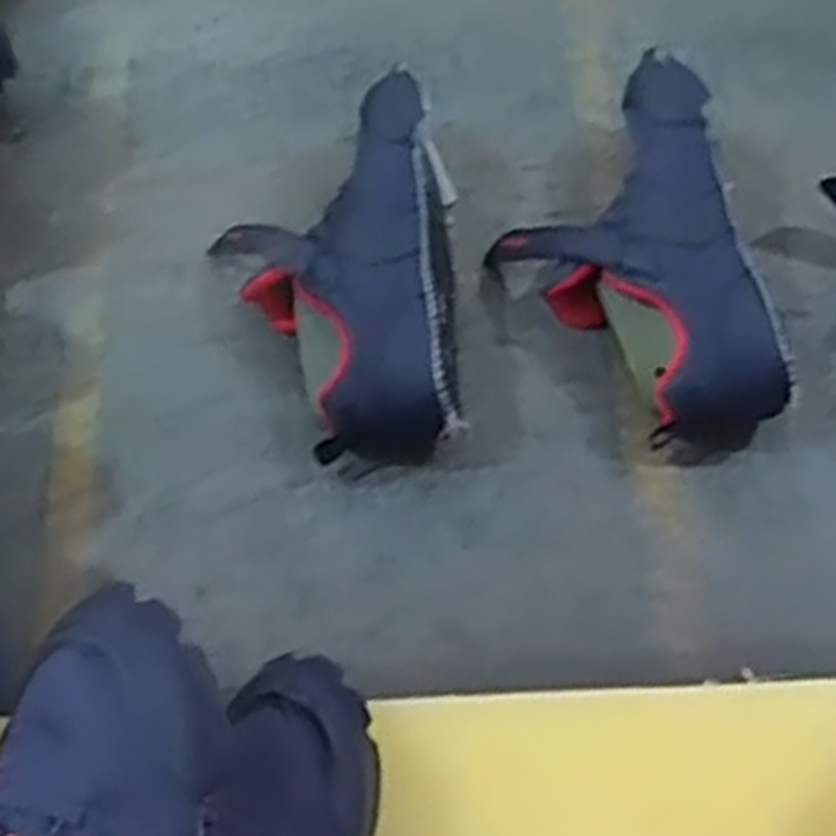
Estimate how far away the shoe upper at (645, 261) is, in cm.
79.1
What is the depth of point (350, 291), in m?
0.751
